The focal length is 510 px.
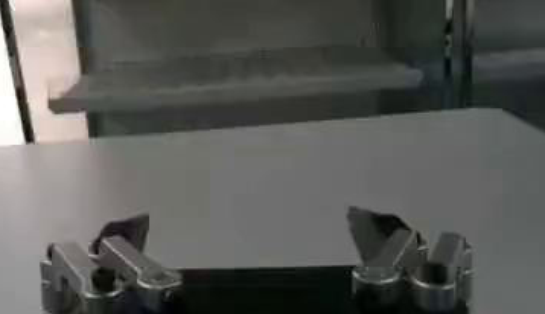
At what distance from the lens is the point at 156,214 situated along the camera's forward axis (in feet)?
1.45

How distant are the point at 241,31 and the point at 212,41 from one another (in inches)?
3.70

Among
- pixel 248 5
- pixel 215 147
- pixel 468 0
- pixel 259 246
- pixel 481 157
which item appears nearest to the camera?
pixel 259 246

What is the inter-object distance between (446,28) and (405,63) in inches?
8.88

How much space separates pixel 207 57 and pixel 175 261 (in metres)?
1.21

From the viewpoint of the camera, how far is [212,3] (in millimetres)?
1470

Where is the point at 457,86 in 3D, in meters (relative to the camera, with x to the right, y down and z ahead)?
(0.400, -0.154, 1.110)

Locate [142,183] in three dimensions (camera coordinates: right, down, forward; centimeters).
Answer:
(-13.2, 2.7, 50.8)

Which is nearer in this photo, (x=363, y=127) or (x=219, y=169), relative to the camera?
(x=219, y=169)

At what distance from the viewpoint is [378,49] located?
1.47 m

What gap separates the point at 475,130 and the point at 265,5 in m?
1.01

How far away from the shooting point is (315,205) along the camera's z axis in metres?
0.44

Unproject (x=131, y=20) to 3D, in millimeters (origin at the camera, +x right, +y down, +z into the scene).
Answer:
(-426, -411, 1475)

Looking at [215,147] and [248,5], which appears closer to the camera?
[215,147]

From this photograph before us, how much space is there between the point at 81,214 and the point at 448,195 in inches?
12.71

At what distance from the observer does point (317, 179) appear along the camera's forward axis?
49.4 centimetres

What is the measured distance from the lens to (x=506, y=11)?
1.51 meters

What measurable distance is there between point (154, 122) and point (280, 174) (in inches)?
44.10

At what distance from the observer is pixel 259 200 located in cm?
45.6

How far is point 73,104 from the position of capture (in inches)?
46.42

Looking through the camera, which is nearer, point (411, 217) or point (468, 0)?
point (411, 217)

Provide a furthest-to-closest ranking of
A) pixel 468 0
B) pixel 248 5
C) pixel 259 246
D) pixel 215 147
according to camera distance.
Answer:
pixel 248 5
pixel 468 0
pixel 215 147
pixel 259 246

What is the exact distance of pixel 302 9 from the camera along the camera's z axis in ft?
4.89
